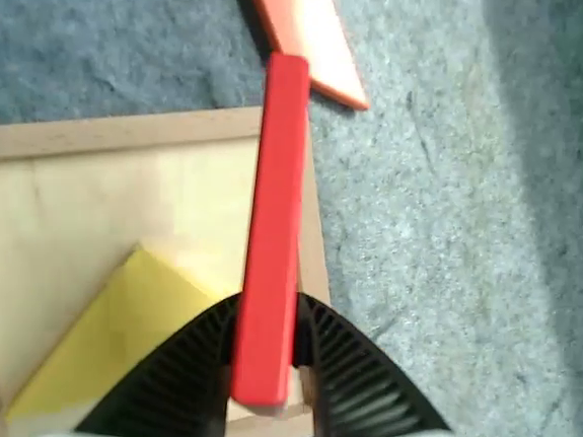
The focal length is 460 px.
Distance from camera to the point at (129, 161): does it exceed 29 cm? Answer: No.
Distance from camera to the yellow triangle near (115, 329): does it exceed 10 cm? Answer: Yes.
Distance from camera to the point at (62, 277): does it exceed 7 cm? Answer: Yes.
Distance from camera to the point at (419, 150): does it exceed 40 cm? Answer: No.
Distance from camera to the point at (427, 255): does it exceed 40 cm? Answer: No.
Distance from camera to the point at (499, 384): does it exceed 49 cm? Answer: No.
